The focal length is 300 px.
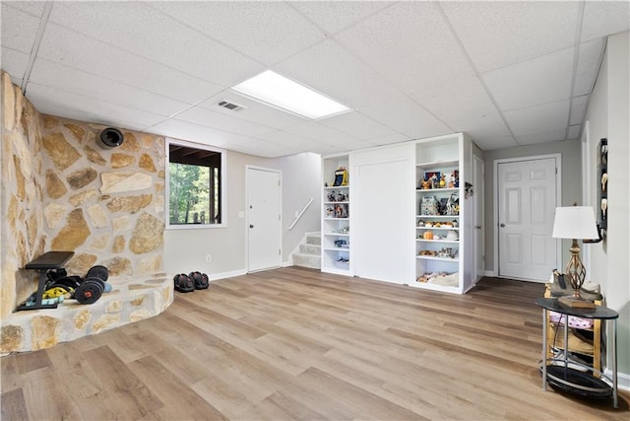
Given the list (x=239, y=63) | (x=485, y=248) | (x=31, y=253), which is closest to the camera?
(x=239, y=63)

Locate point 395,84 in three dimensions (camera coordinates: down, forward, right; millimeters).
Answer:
(-1119, 2635, 712)

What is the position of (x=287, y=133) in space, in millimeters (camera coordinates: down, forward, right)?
(-1104, 4266, -389)

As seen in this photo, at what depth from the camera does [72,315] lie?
8.91 ft

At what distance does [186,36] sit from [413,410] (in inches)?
107

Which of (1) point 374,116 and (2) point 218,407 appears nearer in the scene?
(2) point 218,407

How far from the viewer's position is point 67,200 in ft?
12.1

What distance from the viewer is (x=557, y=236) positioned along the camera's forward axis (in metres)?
2.02

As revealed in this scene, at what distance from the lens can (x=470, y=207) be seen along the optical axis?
471 centimetres

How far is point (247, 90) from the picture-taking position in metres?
2.92

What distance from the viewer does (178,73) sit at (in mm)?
2432

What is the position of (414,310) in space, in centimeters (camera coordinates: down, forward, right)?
(119, 354, 119)

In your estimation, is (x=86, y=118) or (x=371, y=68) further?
(x=86, y=118)

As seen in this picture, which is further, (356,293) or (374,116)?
(356,293)

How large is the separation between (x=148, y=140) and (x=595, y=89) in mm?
5234

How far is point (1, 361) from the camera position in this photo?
231cm

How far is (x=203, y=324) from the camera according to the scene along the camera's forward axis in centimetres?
309

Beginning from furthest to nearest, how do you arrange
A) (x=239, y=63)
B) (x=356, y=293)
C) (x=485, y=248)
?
(x=485, y=248) > (x=356, y=293) > (x=239, y=63)

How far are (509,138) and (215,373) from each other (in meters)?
5.05

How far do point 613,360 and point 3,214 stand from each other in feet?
14.4

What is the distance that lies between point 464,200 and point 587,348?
2482 millimetres

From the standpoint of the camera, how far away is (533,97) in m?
2.94

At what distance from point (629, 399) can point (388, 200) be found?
3.56 metres
